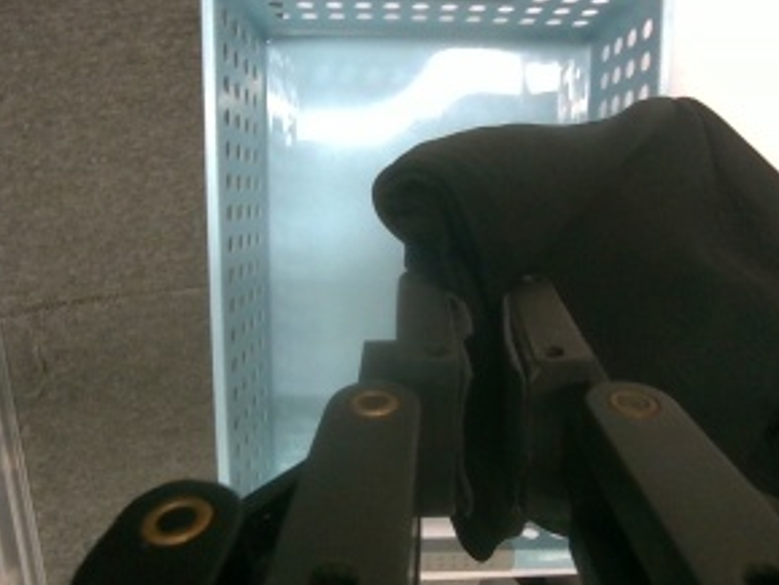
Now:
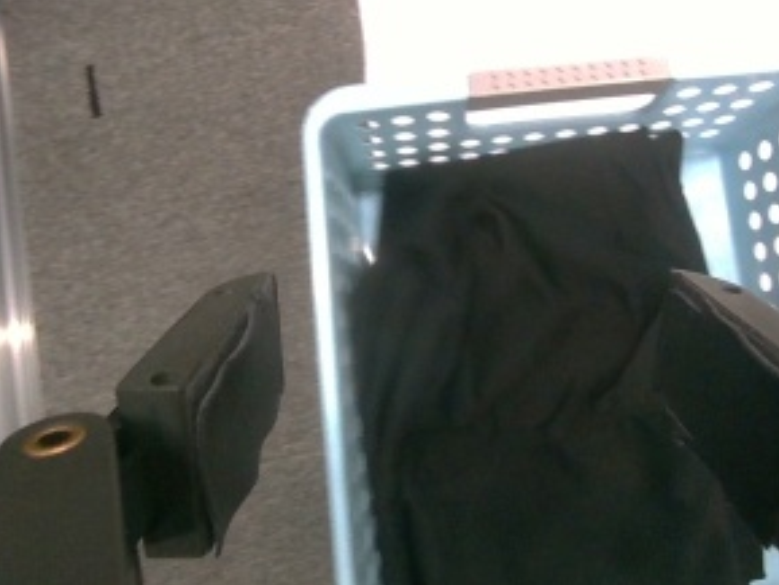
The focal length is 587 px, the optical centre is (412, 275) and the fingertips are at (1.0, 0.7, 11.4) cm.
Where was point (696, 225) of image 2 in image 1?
[559, 110]
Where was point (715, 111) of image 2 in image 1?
[579, 4]
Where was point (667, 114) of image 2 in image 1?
[536, 1]
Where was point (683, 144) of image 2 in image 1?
[557, 30]
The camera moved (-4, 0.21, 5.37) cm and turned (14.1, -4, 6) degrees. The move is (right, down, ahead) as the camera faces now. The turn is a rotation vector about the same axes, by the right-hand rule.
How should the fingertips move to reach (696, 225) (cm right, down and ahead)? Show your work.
Same point in image 1: (559, 110)
Lens distortion: small
With the camera's turn undone = (559, 110) rotated by (-14.1, 4, -6) degrees = (586, 241)
Parallax in x = 586 - 696 = -110 px
Pixels from centre = 586 - 412 = 174 px
Depth = (focal length * move right - pixels from centre * move ahead) / parallax = (587 * (-4) - 174 * 5.37) / (-110) = (-2348 - 934.38) / (-110) = -3282.38 / (-110) = 29.8 cm
Right of the camera = (x - centre x) * depth / focal length = (696 - 412) * 29.8 / 587 = 14.4 cm
Down from the camera = (y - centre y) * depth / focal length = (225 - 275) * 29.8 / 587 = -2.5 cm
From the fingertips = (right, down, depth) - fingertips = (14.4, -2.5, 29.8) - (1.0, 0.7, 11.4) = (13.4, -3.2, 18.4) cm
Is that point where the fingertips would close? no
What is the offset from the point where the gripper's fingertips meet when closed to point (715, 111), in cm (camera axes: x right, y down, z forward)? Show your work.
Same point in image 1: (579, 4)
Lens distortion: small
With the camera's turn undone = (579, 4) rotated by (-14.1, 4, -6) degrees = (588, 144)
Parallax in x = 588 - 715 = -127 px
Pixels from centre = 588 - 412 = 176 px
Depth = (focal length * move right - pixels from centre * move ahead) / parallax = (587 * (-4) - 176 * 5.37) / (-127) = (-2348 - 945.12) / (-127) = -3293.12 / (-127) = 25.9 cm
Right of the camera = (x - centre x) * depth / focal length = (715 - 412) * 25.9 / 587 = 13.4 cm
Down from the camera = (y - centre y) * depth / focal length = (111 - 275) * 25.9 / 587 = -7.2 cm
From the fingertips = (right, down, depth) - fingertips = (13.4, -7.2, 25.9) - (1.0, 0.7, 11.4) = (12.4, -7.9, 14.5) cm
Is that point where the fingertips would close? no
